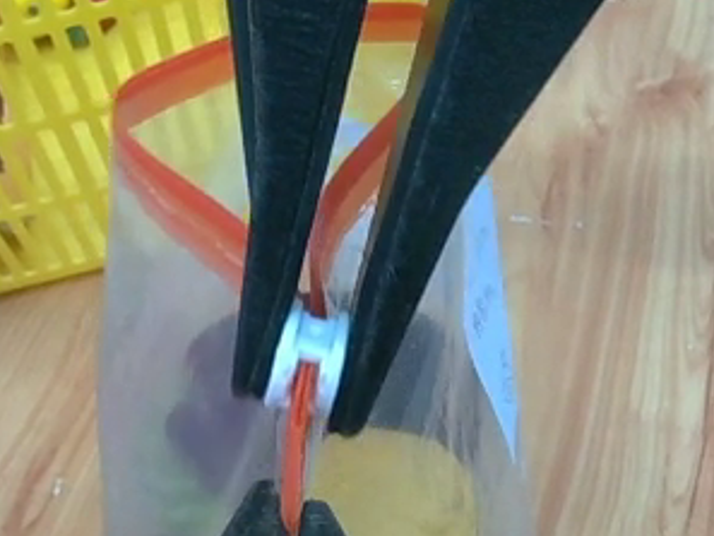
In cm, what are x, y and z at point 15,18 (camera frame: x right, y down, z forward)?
(-14.6, -10.6, 40.8)

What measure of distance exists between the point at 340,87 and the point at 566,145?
491mm

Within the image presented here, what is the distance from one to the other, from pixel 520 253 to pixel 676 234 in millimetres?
83

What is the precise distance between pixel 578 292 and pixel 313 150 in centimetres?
40.2

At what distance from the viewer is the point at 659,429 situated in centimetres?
43.0

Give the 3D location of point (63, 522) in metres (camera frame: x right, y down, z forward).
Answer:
(-0.138, 0.119, 0.422)

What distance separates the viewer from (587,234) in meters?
0.53

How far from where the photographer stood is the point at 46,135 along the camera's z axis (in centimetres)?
50.3

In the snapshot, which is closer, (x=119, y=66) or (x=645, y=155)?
(x=119, y=66)

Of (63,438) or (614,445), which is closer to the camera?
(614,445)

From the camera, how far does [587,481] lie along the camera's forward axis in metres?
0.41

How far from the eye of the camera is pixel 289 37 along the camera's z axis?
0.11 m

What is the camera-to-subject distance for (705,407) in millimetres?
436

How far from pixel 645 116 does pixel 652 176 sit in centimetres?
5.6

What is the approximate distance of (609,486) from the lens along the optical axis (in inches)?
16.15

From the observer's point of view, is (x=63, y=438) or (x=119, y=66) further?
(x=119, y=66)

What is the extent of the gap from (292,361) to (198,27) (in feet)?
1.10

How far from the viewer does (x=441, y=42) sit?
0.352ft

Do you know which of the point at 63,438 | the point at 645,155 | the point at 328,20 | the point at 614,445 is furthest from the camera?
the point at 645,155

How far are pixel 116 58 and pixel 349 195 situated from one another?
40.8 cm

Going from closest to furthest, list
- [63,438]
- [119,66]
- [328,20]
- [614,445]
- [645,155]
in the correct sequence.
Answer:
[328,20] → [614,445] → [63,438] → [119,66] → [645,155]

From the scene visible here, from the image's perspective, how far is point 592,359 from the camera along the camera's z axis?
463 mm

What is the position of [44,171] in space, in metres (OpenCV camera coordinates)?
(-0.156, -0.048, 0.469)
